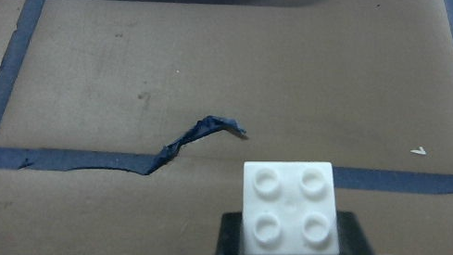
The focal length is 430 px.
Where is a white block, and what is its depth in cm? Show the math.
Pixel: (288, 196)
Edge pixels: (243, 213), (335, 213)
Size in the image = 335 - 243 = 92 px
Real size ≈ 3.1 cm
Distance = focal length * real size / size in the image = 430 * 3.1 / 92 = 14.5 cm
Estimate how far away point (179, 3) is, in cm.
24.2
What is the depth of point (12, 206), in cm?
18.3
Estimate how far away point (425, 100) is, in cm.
22.5
